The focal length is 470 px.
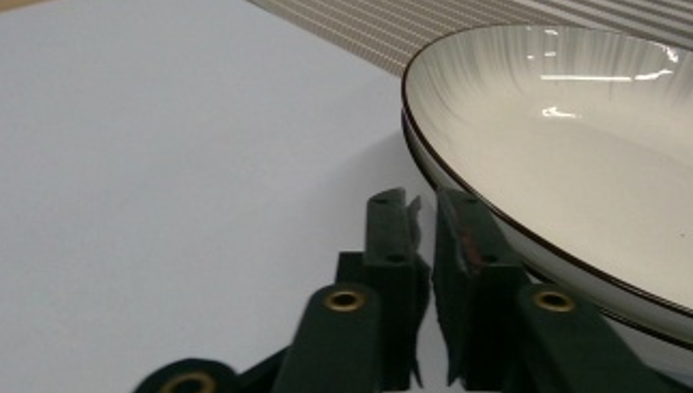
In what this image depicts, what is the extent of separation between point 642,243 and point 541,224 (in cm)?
4.2

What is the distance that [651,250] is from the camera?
181 millimetres

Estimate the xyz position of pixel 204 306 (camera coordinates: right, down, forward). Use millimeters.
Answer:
(-51, 40, 171)

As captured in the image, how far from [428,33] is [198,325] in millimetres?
251

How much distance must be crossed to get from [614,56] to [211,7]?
0.926ft

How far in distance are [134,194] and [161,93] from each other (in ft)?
0.280

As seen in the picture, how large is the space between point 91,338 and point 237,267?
0.053 metres

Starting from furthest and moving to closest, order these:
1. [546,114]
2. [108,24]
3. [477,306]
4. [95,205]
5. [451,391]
[108,24]
[546,114]
[95,205]
[451,391]
[477,306]

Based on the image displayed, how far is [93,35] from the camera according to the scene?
331 millimetres

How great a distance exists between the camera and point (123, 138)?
0.806 feet

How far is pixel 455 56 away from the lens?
0.712 ft

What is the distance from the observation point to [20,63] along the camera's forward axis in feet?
0.999

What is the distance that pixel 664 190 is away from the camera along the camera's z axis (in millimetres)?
205

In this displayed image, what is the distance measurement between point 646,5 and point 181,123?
1.185 ft

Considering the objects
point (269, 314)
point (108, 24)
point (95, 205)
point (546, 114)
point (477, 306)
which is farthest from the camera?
point (108, 24)

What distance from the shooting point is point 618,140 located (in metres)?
0.227

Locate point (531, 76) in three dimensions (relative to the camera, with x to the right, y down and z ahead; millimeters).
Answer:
(95, -62, 236)

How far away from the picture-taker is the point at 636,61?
0.230 metres

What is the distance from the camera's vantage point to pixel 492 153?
0.702 ft

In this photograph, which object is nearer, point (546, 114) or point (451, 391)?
point (451, 391)

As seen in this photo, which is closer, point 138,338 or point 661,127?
point 138,338

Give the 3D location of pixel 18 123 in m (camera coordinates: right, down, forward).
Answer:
(-0.173, -0.038, 0.257)

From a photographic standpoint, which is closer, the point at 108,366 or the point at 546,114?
the point at 108,366
